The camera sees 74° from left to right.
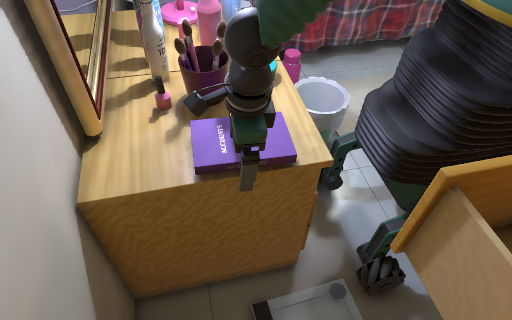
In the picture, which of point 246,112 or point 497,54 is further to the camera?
point 497,54

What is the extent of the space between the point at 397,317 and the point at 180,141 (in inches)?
29.05

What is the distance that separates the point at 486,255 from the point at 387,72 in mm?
1503

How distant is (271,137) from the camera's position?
0.682 meters

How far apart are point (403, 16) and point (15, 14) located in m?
1.580

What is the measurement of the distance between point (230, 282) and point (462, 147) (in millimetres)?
675

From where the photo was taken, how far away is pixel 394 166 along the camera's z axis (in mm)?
763

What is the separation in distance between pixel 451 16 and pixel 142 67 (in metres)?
0.718

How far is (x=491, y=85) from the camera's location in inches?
25.06

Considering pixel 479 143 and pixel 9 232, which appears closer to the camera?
pixel 9 232

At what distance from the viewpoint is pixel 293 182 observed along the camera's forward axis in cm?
70.4

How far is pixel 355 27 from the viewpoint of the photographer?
1.573 metres

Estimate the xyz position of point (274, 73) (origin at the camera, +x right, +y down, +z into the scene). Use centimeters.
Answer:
(4.5, -21.3, 83.9)

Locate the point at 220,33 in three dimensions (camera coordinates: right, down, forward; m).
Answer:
(-0.075, -0.267, 0.721)

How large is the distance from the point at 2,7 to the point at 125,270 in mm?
579

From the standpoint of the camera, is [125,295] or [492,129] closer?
[492,129]

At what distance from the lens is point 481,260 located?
376mm

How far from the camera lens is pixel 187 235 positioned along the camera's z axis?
2.477 ft

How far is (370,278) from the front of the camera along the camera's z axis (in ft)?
2.915

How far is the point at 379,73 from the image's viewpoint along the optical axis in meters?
1.701

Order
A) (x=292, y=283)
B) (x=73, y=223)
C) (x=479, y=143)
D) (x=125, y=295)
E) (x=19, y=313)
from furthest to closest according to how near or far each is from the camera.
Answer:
(x=292, y=283), (x=125, y=295), (x=479, y=143), (x=73, y=223), (x=19, y=313)

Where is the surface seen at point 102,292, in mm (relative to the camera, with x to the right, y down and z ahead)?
(-302, 260, 671)

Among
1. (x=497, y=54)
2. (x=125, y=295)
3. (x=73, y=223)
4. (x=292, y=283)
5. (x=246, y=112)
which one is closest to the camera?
(x=246, y=112)
